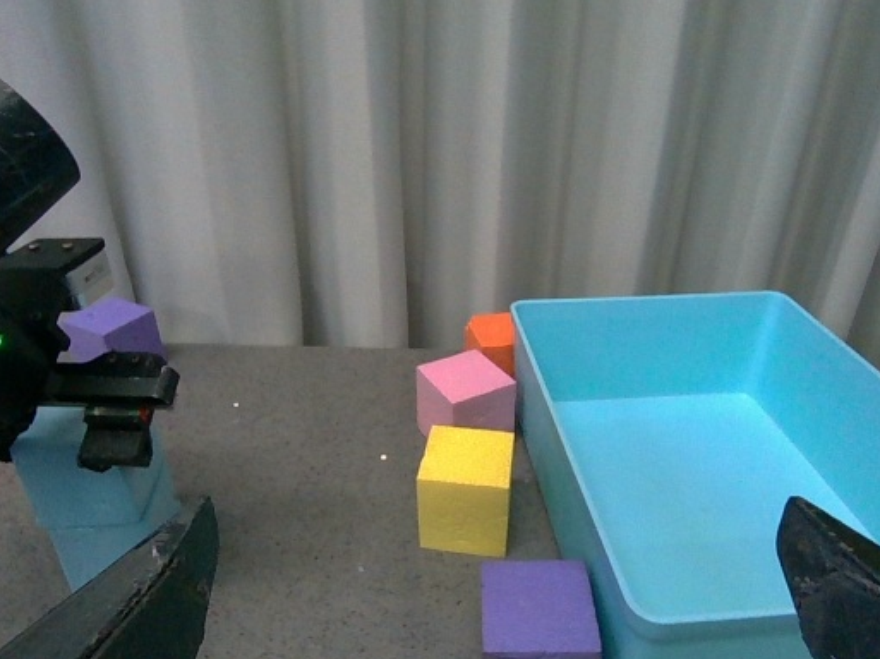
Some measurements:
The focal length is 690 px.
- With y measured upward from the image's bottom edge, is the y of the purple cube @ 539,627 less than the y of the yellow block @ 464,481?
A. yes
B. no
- A. yes
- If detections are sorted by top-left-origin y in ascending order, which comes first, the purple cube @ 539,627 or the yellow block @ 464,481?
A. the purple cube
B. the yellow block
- B. the yellow block
